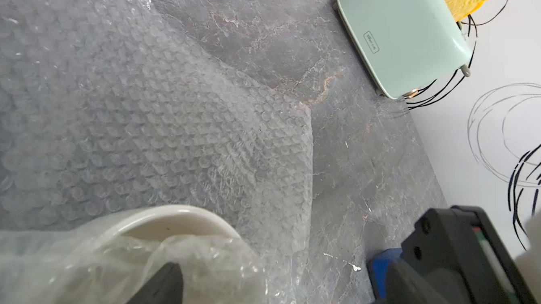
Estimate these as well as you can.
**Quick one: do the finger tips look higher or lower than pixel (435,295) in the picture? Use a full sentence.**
In the picture, the finger tips appear higher than pixel (435,295).

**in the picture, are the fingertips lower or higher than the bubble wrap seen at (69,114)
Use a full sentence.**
The fingertips are lower in the picture.

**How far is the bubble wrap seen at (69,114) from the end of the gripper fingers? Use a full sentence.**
Measured from the fingertips, the bubble wrap seen at (69,114) is 15.9cm away.

